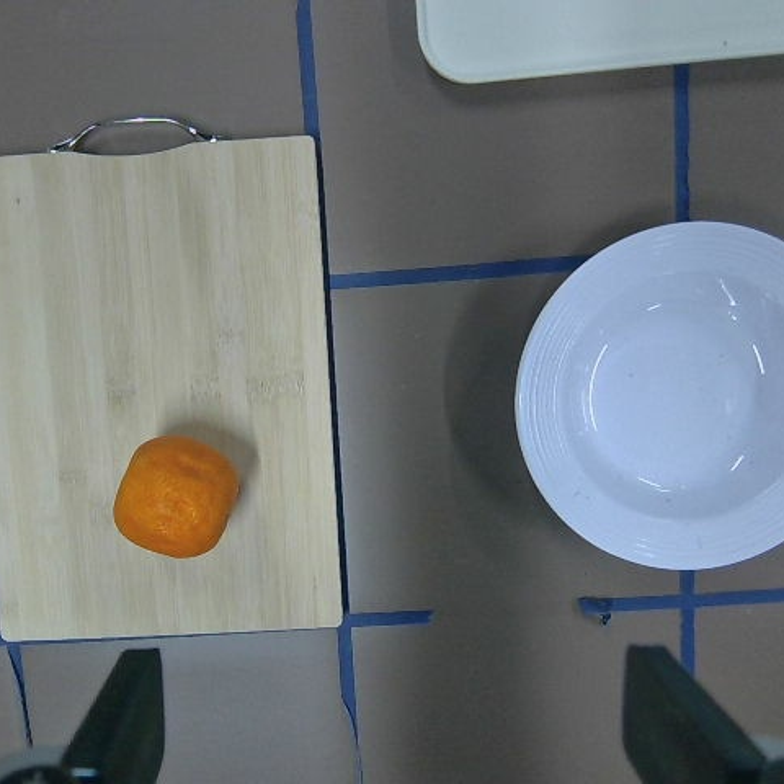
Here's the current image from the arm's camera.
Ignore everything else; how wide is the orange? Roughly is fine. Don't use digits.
seven centimetres
